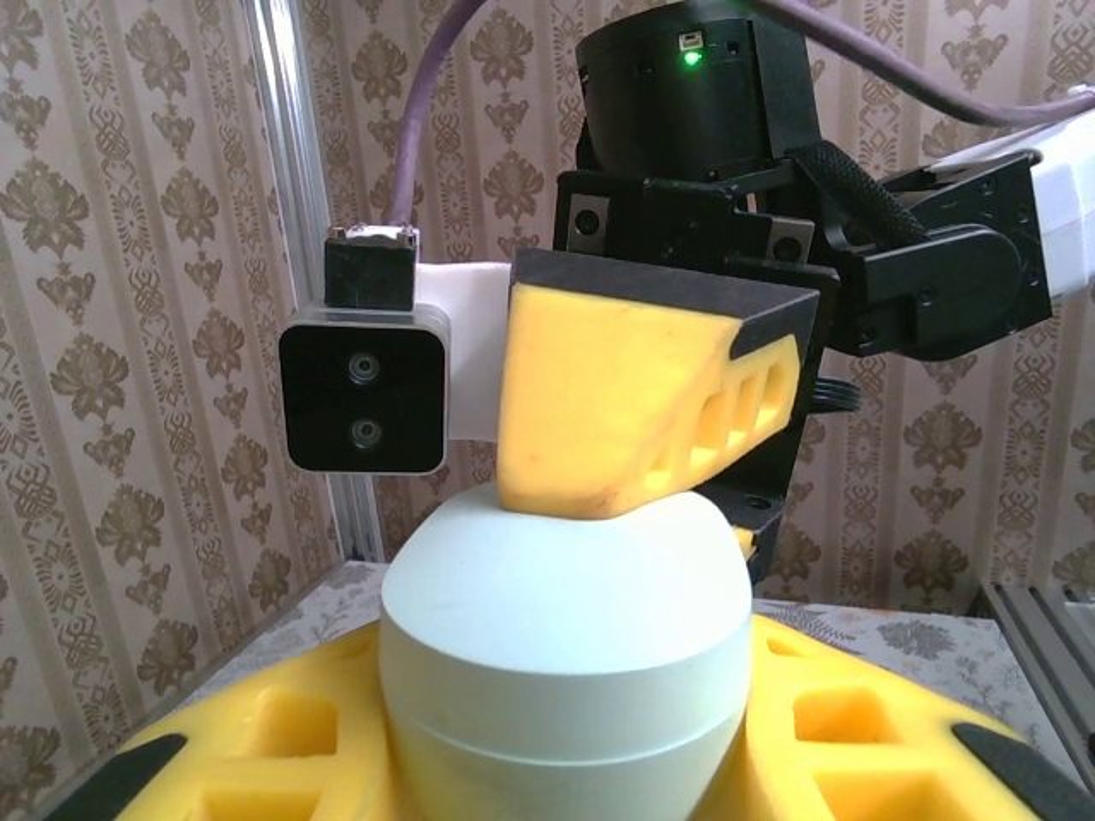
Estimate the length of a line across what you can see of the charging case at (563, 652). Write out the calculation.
True span: about 3.8 cm
Opposite edges: (380, 652), (750, 652)
Apparent span = 750 - 380 = 370 px
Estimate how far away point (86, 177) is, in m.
0.546
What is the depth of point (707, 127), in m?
0.198
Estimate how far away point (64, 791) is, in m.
0.522
